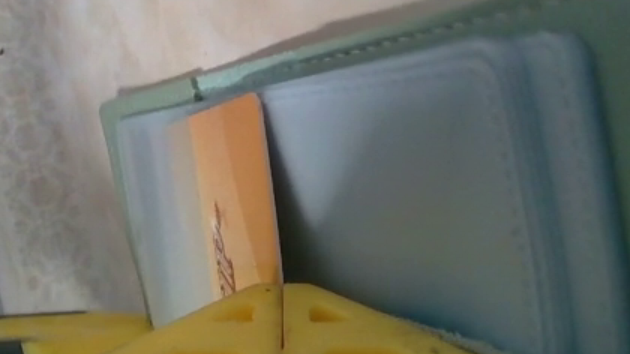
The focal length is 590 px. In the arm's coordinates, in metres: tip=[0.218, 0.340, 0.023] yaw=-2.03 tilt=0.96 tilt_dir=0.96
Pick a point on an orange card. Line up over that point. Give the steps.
Orange card: at (230, 152)
Spot straight below the gripper: (340, 288)
Gap right in the picture ≈ -0.026 m
Gap up in the picture ≈ 0.017 m
Picture right, in the arm's axes = (cos(yaw), sin(yaw)) = (cos(-2.03), sin(-2.03)) = (-0.443, -0.896)
Picture up, in the arm's axes = (-sin(yaw), cos(yaw)) = (0.896, -0.443)
Move = gap right · picture right + gap up · picture up = -0.026 · (-0.443, -0.896) + 0.017 · (0.896, -0.443) = (0.027, 0.016) m
Target = tip + move = (0.218, 0.340) + (0.027, 0.016) = (0.245, 0.356) m
Distance to move = √(0.027² + 0.016²) = 0.031 m
Lined up to begin with (within 0.02 m)? 0.031 ≥ 0.02, so no
